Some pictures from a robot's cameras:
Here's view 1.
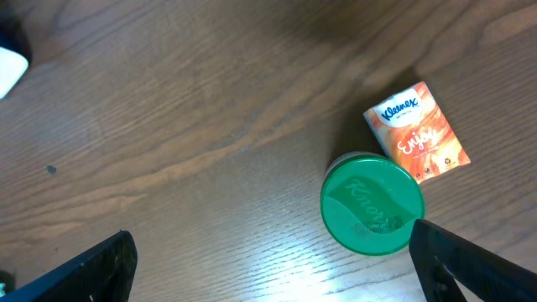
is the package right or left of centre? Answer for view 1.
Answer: Right
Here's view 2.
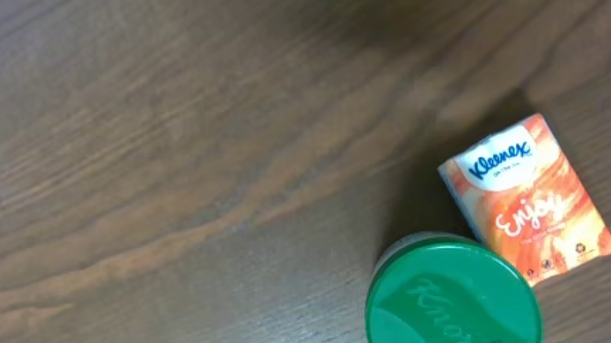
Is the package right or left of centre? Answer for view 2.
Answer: Right
